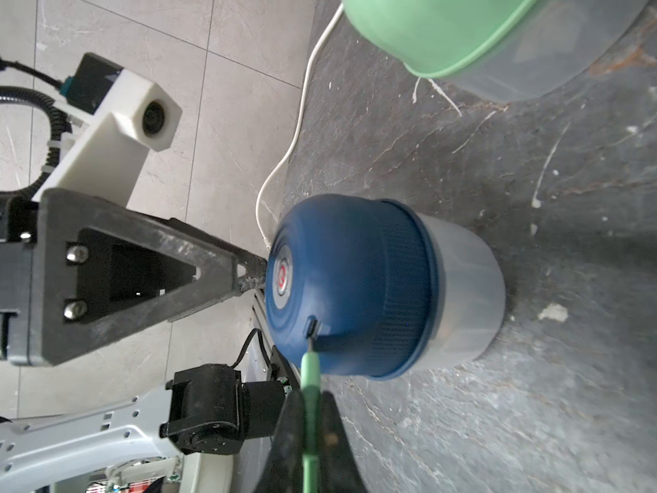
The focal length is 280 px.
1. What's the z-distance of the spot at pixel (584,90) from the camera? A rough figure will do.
5 in
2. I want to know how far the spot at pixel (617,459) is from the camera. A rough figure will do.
4 in
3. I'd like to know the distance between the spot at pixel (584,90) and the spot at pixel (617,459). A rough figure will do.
6 in
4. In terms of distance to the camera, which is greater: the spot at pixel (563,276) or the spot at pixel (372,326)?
the spot at pixel (563,276)
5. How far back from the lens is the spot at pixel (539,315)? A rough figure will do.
5 in
